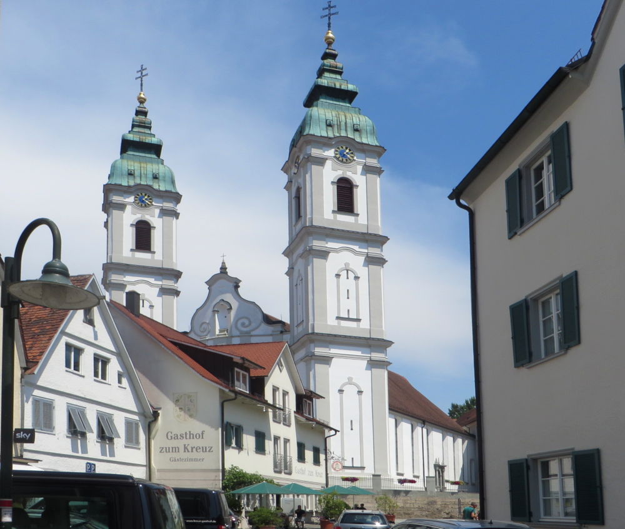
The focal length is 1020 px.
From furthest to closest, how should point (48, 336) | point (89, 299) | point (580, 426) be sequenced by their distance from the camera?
1. point (48, 336)
2. point (580, 426)
3. point (89, 299)

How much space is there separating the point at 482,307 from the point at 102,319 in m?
17.1

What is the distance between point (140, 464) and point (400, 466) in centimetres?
3782

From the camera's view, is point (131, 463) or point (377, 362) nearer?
point (131, 463)

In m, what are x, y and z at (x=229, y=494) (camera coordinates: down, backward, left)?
(8.08, -35.75, 2.93)

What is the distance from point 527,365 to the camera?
17781 mm

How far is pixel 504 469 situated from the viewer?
61.7 ft

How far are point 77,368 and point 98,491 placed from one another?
2464 centimetres

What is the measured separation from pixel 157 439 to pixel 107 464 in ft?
15.9

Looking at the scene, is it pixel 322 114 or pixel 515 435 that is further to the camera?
pixel 322 114

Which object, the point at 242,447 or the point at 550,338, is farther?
the point at 242,447

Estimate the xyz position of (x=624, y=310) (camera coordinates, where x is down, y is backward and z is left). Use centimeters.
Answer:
(65, -1449, -445)

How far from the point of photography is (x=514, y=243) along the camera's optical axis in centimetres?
1867

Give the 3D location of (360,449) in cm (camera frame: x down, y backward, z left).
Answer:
(1114, -6112, -291)

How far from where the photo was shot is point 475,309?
818 inches

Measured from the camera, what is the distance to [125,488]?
8289mm

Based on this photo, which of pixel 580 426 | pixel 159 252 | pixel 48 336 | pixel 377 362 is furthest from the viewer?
pixel 159 252

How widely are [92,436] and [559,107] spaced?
20.9 m

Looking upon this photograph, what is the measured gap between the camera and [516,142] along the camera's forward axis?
18250 millimetres

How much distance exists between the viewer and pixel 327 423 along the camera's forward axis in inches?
2341

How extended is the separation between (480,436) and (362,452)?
41.6m

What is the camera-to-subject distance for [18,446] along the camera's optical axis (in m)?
26.9

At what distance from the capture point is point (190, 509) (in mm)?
18609
